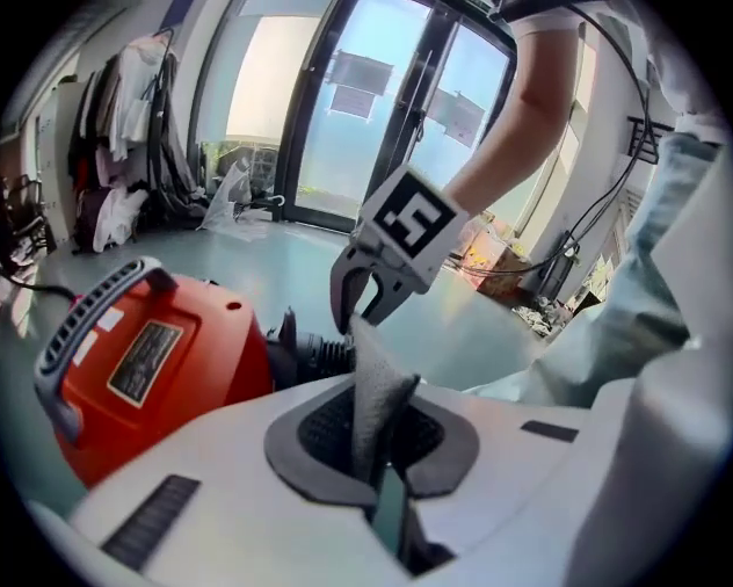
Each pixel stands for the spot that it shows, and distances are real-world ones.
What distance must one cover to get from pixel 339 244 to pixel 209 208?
3.306ft

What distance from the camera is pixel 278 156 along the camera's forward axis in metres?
1.083

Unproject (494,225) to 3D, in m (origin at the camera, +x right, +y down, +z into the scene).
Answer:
(1.525, -0.802, 1.741)

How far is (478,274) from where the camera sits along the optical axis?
1596 mm

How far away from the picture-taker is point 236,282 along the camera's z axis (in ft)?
2.329

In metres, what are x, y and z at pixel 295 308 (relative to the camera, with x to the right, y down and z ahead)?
(-0.308, 0.063, 0.724)

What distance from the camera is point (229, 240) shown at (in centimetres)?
93.8

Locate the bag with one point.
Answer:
[374, 392]

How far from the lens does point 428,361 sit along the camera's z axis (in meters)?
0.716

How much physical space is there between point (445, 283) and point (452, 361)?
0.842m

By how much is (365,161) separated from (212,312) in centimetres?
160.0

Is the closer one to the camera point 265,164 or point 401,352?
point 401,352

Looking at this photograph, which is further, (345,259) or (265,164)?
(265,164)

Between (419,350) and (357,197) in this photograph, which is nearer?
(419,350)

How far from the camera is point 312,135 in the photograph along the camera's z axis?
1.069 metres

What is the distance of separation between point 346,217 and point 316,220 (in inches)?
11.03

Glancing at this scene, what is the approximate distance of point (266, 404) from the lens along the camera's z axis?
6.4 centimetres

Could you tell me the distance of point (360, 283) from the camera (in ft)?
0.710
